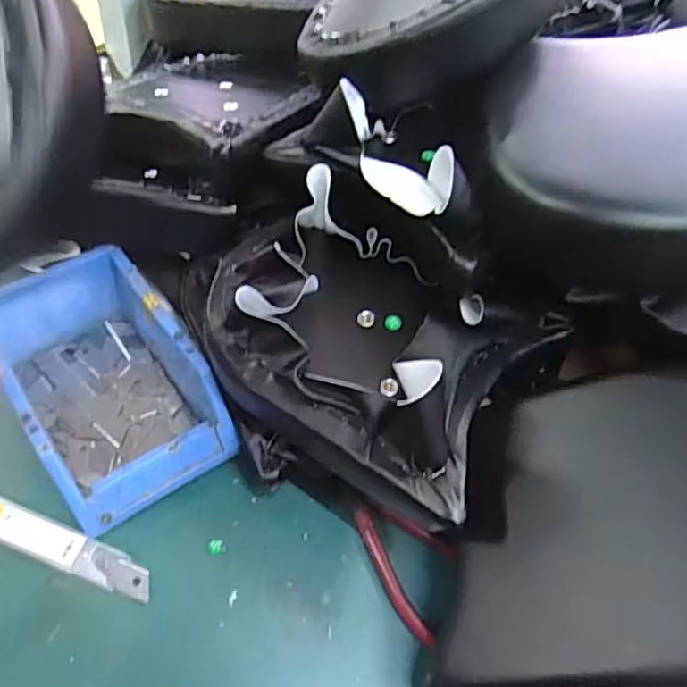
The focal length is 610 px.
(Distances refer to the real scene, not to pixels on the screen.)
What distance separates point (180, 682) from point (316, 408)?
18.6cm

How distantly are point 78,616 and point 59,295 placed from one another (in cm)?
23.1

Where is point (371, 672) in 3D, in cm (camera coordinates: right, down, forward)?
(1.7, 20.8, 37.3)

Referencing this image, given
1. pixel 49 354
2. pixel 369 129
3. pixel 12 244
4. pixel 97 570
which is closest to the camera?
pixel 12 244

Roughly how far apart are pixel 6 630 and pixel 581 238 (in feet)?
1.42

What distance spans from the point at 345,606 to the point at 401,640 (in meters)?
0.04

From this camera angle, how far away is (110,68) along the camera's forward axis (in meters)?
0.68

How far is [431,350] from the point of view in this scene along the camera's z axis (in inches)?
15.02

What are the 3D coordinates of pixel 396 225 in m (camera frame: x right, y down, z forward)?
(0.033, -0.077, 0.413)

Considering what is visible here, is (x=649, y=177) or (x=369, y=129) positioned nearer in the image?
(x=649, y=177)

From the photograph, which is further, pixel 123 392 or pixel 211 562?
pixel 123 392

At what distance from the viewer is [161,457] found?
0.39 meters

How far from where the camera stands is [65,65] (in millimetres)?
251

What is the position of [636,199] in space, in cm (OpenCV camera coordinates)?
(15.0, -7.3, 33.5)

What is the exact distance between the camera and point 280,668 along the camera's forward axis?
1.201 feet

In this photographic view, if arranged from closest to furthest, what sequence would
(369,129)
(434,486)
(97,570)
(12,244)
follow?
(12,244), (434,486), (97,570), (369,129)

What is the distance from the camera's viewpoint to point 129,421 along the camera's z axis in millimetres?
438

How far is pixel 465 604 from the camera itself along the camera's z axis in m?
0.35

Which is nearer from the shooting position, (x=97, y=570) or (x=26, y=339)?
(x=97, y=570)

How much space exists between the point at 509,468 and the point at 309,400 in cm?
13.1

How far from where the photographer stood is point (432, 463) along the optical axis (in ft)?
1.10

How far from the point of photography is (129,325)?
492mm

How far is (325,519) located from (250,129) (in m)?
0.28
